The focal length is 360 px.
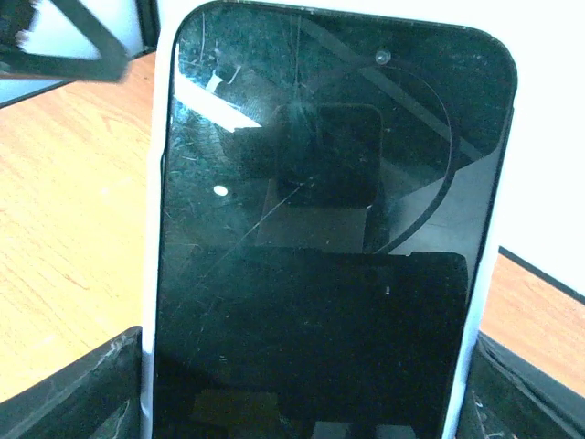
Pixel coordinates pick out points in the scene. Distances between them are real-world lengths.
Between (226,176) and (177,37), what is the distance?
0.03m

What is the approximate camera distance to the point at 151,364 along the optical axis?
0.08 meters

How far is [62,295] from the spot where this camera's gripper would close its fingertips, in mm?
348

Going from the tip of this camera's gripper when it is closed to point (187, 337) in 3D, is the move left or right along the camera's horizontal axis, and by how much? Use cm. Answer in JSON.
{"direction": "left", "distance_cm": 2.4}

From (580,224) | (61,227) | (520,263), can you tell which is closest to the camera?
(61,227)

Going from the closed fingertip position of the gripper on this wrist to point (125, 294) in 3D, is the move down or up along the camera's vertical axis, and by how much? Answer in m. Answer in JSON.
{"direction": "down", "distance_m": 0.045}

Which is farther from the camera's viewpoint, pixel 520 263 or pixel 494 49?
pixel 520 263

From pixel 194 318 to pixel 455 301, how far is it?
0.06 metres

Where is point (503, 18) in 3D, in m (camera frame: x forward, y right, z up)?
(0.357, 0.213, 0.201)

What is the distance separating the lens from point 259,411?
80mm

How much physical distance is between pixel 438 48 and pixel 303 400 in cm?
8.0

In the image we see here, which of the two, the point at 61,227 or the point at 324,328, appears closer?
the point at 324,328

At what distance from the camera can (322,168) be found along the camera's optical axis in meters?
0.07

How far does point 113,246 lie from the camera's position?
0.40 meters

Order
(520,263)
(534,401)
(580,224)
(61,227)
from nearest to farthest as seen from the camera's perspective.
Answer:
(534,401)
(61,227)
(580,224)
(520,263)

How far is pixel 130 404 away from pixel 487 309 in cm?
43.9

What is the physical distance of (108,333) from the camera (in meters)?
0.34

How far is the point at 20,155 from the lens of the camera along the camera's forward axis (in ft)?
1.49

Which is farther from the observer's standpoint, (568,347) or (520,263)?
(520,263)

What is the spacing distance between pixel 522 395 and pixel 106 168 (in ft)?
1.64

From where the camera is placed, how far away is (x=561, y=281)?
0.49 metres

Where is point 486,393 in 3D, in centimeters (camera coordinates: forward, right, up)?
(7.6, 4.2, -3.8)

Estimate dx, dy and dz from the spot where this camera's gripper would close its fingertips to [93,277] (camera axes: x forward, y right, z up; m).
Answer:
(0.273, -0.208, -0.030)

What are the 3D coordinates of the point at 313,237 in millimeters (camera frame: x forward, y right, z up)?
(75, 5, -4)

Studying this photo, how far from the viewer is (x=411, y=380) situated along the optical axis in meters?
0.08

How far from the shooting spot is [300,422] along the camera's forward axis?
80 millimetres
